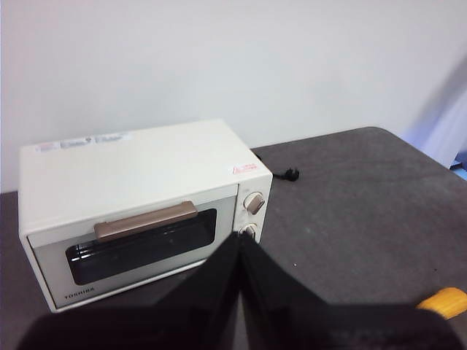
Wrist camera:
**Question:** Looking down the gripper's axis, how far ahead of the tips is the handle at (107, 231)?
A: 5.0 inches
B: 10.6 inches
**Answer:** B

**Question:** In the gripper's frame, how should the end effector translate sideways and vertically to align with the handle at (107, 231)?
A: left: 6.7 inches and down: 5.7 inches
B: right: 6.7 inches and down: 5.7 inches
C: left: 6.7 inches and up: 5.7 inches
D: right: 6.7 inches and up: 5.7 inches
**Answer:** A

